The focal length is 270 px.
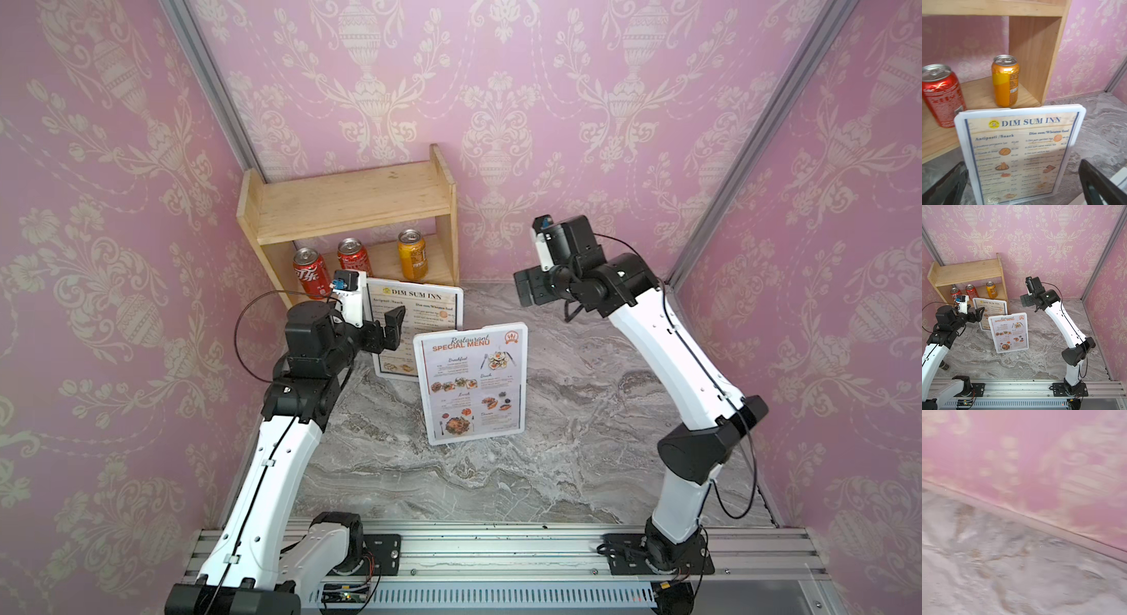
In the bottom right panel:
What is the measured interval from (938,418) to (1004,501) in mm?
206

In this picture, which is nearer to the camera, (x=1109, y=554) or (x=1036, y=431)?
(x=1036, y=431)

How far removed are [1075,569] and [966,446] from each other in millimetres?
295

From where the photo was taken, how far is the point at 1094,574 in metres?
0.586

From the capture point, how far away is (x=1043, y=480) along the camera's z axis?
0.520 metres

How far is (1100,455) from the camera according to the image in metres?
0.474

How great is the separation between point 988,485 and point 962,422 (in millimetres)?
136

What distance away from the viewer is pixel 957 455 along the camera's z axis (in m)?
0.486

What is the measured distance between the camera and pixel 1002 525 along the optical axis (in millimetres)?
552

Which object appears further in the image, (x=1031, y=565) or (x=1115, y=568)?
(x=1115, y=568)

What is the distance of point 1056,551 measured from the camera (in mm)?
576

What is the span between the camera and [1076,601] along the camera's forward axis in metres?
0.542

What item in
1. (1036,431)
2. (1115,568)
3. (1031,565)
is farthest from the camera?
(1115,568)

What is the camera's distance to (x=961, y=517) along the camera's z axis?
522 mm

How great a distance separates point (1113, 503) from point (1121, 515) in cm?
3.3

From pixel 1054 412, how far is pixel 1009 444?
0.077 m

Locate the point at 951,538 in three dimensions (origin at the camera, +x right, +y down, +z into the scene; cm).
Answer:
(-12.8, 4.1, 49.2)

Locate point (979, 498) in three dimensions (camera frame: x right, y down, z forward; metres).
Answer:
(-0.090, -0.027, 0.561)

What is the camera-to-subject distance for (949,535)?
49.2 cm

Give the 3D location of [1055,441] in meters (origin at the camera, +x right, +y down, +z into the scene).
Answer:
(0.035, -0.093, 0.457)

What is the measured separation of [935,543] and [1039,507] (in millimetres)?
213

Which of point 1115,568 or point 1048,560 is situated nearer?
point 1048,560

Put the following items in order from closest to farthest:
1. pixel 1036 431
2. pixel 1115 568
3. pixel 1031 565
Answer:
pixel 1036 431, pixel 1031 565, pixel 1115 568
